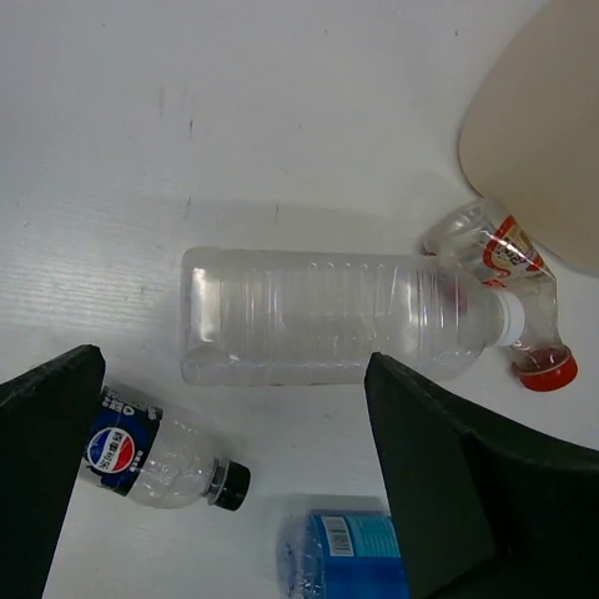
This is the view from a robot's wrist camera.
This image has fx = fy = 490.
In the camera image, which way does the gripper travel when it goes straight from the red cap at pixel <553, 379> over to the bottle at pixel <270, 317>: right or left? left
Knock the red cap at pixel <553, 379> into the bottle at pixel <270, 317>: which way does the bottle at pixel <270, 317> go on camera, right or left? left
